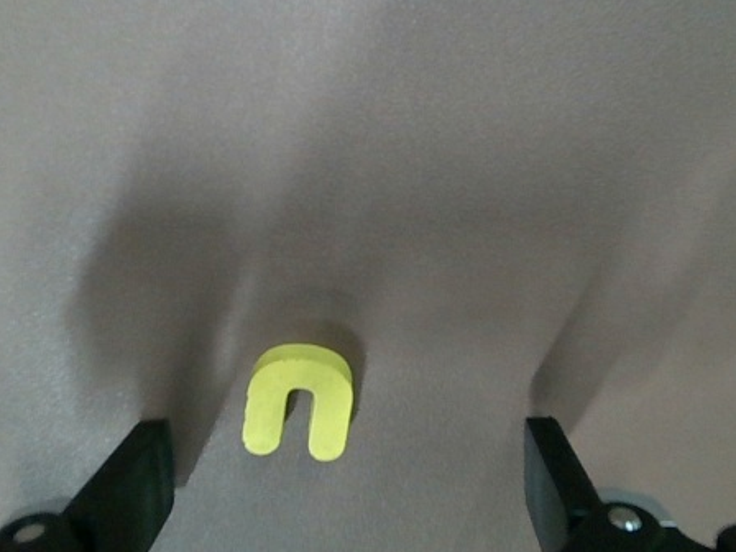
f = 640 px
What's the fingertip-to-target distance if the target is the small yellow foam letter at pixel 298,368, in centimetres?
3.9 cm
